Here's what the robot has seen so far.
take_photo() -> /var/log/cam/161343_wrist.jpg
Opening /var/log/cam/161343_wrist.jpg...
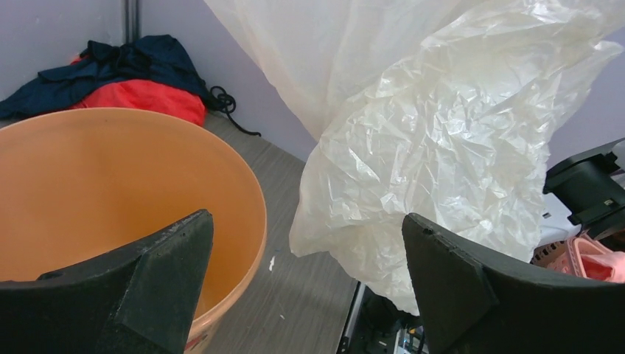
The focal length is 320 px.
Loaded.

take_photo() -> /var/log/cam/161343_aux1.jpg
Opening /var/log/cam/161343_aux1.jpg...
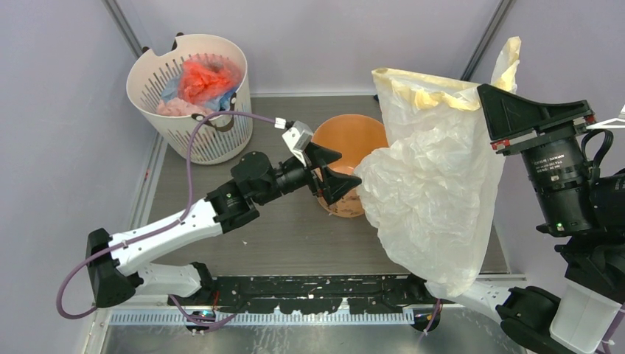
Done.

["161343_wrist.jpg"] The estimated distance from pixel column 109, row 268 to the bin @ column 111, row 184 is 13.4 in.
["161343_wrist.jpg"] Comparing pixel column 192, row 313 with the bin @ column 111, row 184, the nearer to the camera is pixel column 192, row 313.
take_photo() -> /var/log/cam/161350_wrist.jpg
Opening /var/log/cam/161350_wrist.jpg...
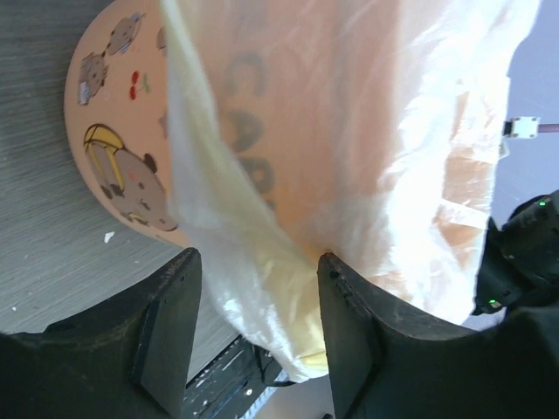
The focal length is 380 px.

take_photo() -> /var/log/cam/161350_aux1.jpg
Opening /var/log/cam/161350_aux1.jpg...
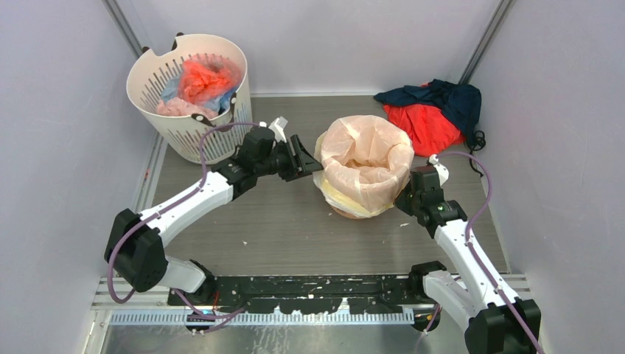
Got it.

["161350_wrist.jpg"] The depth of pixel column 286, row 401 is 22.8 in.
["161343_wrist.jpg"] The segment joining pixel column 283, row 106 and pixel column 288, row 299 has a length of 16.8 in.
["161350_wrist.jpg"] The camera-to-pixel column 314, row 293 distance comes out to 6.1 in.
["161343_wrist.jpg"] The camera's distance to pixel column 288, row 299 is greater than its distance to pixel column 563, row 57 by 11.9 in.
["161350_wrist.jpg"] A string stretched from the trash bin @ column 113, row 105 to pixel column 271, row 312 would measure 5.6 in.
